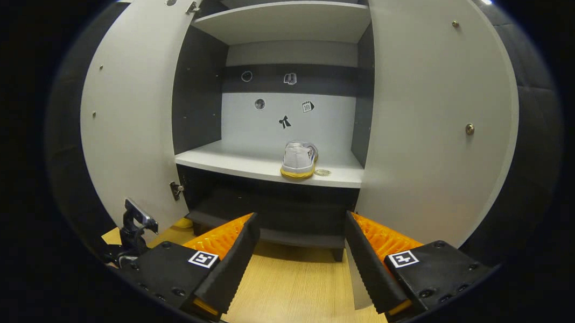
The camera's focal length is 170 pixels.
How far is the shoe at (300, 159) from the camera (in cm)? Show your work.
Physical span: about 6.2 cm
Opposite edges: (284, 156), (315, 163)
Apparent span = sqrt((315 - 284)^2 + (163 - 156)^2) = 32 px
Distance = focal length * physical span / apparent span = 170 * 6.2 / 32 = 32.9 cm
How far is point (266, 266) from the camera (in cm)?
36.4
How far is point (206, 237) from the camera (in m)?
0.087
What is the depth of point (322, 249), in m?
0.458
